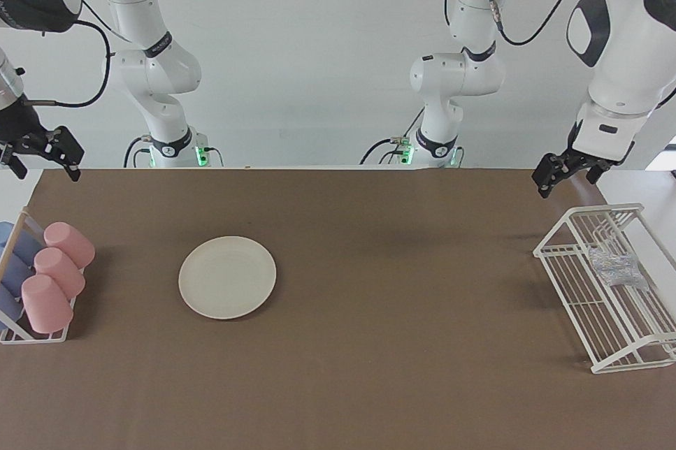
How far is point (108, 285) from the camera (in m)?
1.011
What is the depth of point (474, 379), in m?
0.896
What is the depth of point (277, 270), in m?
1.025
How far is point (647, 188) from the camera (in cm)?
124.5
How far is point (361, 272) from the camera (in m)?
1.043
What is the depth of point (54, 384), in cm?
87.3
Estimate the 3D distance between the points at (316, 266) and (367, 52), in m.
0.997
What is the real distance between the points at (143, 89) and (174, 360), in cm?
70.2
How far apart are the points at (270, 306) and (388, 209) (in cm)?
43.2
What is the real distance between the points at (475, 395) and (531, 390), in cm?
11.7
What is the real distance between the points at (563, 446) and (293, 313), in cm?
59.3
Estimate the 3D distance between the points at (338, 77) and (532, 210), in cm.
92.4
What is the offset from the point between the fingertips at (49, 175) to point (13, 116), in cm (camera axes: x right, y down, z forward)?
3.2, -5.7, -13.8
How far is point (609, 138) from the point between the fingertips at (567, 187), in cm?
20.7
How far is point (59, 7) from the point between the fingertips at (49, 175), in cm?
29.2
